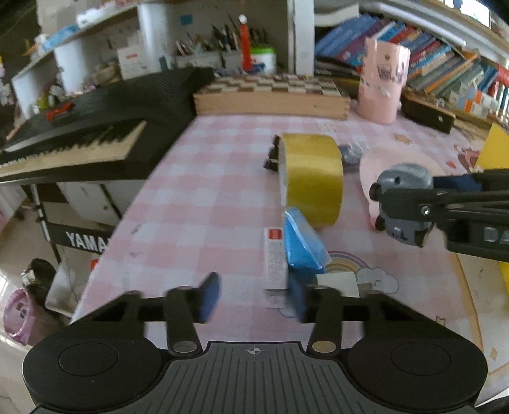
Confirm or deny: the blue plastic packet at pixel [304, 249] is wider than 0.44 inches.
Yes.
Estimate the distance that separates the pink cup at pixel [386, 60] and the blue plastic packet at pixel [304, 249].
About 15 inches.
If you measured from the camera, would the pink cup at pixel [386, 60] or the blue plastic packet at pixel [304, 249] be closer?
The blue plastic packet, I think.
